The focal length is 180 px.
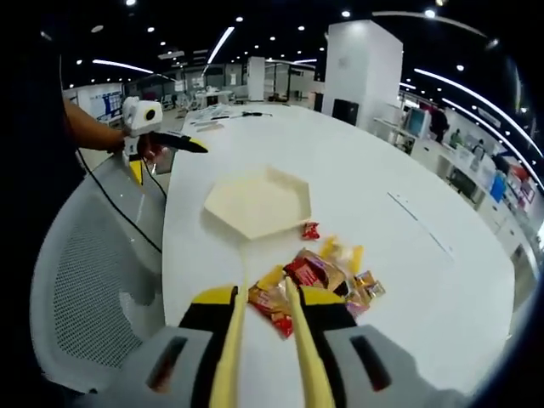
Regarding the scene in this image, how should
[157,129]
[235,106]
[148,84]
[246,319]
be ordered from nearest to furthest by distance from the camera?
1. [246,319]
2. [157,129]
3. [235,106]
4. [148,84]

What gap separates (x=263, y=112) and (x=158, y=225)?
1.208 metres

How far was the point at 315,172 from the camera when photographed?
497 mm

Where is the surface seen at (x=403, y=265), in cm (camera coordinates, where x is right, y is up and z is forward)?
(25.4, -10.7, 25.2)

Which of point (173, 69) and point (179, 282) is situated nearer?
point (179, 282)

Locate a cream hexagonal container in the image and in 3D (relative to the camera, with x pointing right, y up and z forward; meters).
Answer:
(259, 203), at (-0.017, 0.010, 0.368)

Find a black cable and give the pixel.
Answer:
(119, 212)

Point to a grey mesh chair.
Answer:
(90,280)

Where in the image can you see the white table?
(408, 170)

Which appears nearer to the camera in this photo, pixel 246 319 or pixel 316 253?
pixel 246 319

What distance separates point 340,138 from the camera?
2.676ft

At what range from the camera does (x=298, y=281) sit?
220mm

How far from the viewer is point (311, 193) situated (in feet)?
1.356

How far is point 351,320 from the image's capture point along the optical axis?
64 millimetres

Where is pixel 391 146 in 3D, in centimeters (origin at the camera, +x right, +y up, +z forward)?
(75.6, 38.0, 85.8)

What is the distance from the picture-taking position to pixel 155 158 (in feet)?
1.100

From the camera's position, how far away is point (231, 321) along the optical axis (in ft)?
0.222

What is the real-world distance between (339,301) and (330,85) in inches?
141.91

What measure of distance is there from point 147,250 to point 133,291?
95mm

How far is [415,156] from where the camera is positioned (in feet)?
5.278

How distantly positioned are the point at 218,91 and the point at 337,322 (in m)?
6.219
